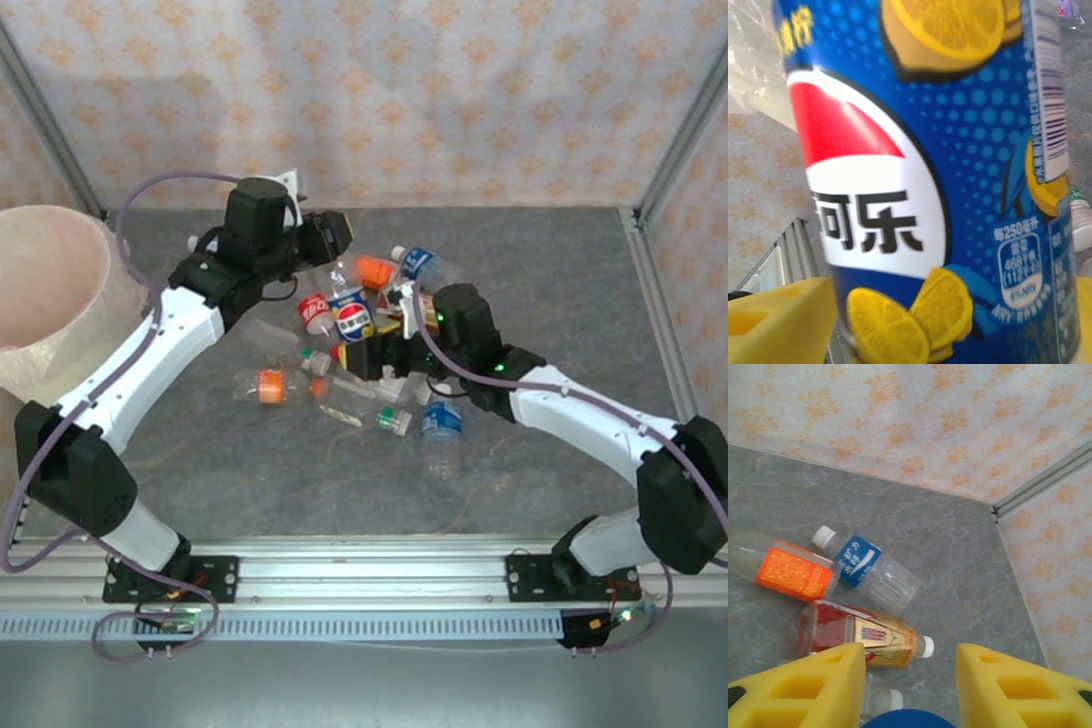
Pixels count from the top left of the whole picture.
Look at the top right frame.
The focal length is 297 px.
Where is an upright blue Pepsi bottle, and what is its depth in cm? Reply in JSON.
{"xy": [934, 167], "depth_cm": 5.8}
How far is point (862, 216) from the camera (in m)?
0.06
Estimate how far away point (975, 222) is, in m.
0.06
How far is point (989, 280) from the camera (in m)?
0.06
